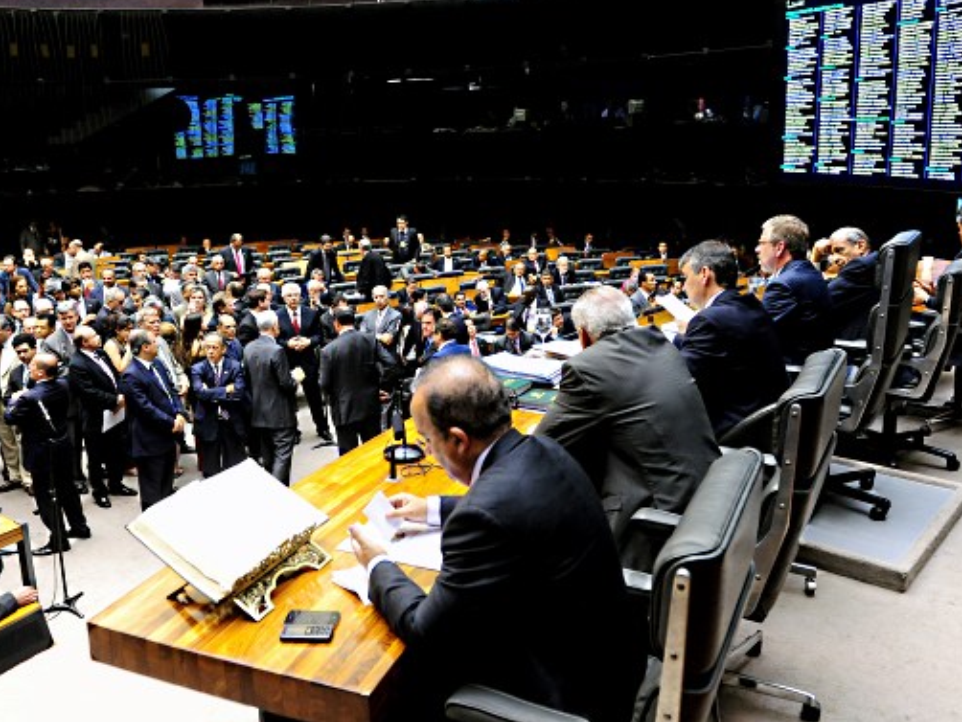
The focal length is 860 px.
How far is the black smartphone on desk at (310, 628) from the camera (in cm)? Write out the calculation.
Endpoints: (282, 626), (337, 628)
Real span: about 12.5 cm
Apparent span = sqrt((337 - 282)^2 + (628 - 626)^2) = 55 px
Distance from the camera = focal length * real span / apparent span = 860 * 12.5 / 55 = 195.5 cm
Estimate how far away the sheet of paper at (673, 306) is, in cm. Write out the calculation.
Endpoints: (657, 295), (688, 321)
Real span: about 18.6 cm
Apparent span = sqrt((688 - 657)^2 + (321 - 295)^2) = 40 px
Distance from the camera = focal length * real span / apparent span = 860 * 18.6 / 40 = 399.9 cm
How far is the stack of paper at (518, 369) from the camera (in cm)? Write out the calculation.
Endpoints: (482, 359), (560, 373)
Real span: about 37.0 cm
Apparent span = sqrt((560 - 482)^2 + (373 - 359)^2) = 79 px
Distance from the camera = focal length * real span / apparent span = 860 * 37.0 / 79 = 402.8 cm
